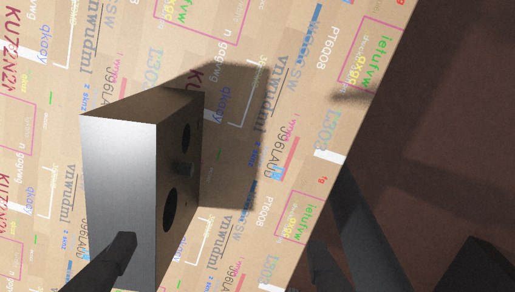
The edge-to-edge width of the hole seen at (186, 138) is 2.9 centimeters.
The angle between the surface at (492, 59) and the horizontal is 0°.
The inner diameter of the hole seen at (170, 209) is 3.8 centimeters.
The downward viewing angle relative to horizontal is 71°.
